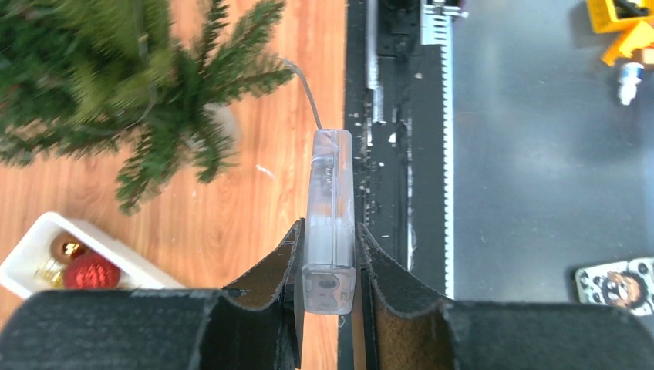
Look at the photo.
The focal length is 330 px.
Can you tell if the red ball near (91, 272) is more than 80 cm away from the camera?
no
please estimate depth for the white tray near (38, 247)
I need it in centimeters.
It's roughly 41.8 cm from the lens.
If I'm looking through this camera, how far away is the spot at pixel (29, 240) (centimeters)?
40.1 cm from the camera.
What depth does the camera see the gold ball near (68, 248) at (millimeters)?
Roughly 419 mm.
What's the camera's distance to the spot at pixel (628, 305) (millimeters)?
Maybe 484 mm.
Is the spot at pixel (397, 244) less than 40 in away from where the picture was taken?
yes
